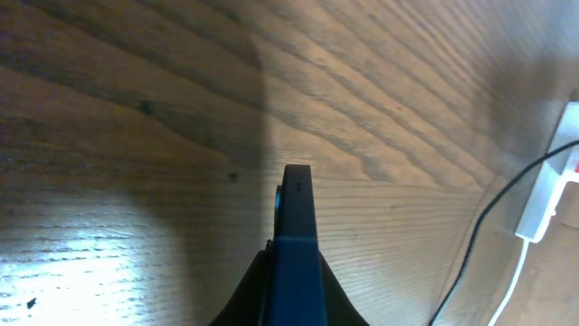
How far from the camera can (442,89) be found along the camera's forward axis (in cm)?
19.3

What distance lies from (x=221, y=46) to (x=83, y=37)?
39 millimetres

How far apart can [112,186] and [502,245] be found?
0.493 meters

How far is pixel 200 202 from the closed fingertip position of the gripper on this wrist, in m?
0.041

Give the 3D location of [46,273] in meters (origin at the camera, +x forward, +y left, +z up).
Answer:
(0.086, 0.073, -0.032)

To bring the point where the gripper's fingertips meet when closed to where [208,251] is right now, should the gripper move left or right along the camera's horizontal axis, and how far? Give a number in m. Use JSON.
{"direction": "left", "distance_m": 0.033}

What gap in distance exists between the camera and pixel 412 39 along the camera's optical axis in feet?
0.524

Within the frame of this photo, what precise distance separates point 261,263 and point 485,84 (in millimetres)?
239

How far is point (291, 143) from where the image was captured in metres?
0.129

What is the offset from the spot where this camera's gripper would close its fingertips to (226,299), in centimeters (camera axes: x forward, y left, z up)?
(3.6, 2.8, -2.7)

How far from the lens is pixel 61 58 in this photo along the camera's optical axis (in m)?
0.075

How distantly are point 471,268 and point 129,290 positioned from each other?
1.258ft

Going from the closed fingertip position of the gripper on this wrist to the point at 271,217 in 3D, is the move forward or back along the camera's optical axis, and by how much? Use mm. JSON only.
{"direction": "forward", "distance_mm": 39}

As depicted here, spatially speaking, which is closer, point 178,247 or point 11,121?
point 11,121

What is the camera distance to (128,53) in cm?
8.3

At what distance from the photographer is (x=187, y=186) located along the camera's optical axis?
0.345ft

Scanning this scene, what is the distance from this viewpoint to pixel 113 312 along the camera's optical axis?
10.2 centimetres

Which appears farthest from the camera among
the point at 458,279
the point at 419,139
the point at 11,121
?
the point at 458,279

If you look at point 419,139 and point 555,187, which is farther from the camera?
point 555,187

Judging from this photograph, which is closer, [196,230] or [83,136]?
[83,136]

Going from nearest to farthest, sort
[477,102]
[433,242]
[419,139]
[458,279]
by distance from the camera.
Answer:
[419,139] → [477,102] → [433,242] → [458,279]

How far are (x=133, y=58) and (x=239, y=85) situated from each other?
0.114 ft

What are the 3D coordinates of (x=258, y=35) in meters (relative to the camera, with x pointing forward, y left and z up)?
(0.105, 0.012, 0.046)

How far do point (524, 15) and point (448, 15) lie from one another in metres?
0.121

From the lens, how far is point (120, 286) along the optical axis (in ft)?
0.330

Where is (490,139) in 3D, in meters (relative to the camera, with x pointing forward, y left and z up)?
(0.272, -0.185, 0.023)

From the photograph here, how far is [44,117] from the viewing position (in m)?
0.076
